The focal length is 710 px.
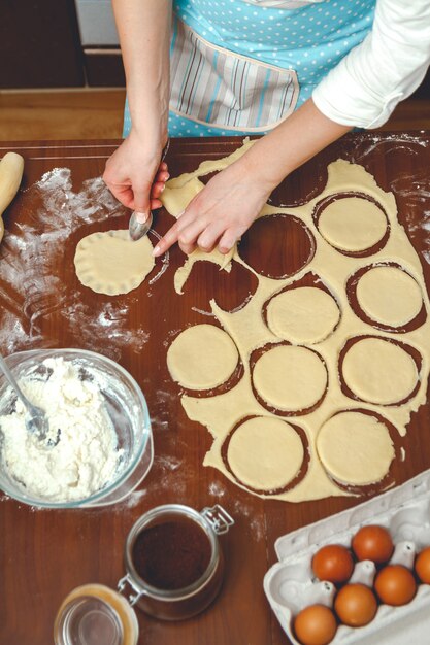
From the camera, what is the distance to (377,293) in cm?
136

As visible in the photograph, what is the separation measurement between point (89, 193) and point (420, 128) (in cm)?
151

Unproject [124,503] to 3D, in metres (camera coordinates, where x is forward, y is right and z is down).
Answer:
(1.13, -0.14, 0.29)

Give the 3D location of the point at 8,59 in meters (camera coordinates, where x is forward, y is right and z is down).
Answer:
(2.38, -0.69, -0.88)

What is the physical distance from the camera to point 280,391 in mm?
1258

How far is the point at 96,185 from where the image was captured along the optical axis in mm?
1430

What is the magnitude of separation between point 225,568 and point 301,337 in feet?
1.44

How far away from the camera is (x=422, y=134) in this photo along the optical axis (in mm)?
1509

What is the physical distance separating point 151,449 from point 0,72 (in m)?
1.78

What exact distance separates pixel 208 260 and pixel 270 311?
0.52 feet

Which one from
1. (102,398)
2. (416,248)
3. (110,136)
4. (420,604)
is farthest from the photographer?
(110,136)

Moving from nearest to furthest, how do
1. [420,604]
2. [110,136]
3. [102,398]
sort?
1. [420,604]
2. [102,398]
3. [110,136]

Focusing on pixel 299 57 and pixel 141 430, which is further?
pixel 299 57

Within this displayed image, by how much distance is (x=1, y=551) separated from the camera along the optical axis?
1.09 m

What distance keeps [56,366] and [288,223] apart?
21.5 inches

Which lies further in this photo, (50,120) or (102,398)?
(50,120)

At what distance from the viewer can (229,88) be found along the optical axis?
153cm

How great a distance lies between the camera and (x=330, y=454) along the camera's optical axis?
120cm

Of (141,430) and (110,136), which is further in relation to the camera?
(110,136)

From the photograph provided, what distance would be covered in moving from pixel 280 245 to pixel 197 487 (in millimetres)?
511

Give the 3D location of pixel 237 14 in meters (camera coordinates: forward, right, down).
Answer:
(1.34, 0.04, -0.58)

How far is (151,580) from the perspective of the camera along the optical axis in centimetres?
101

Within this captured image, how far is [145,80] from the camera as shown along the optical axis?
1311mm
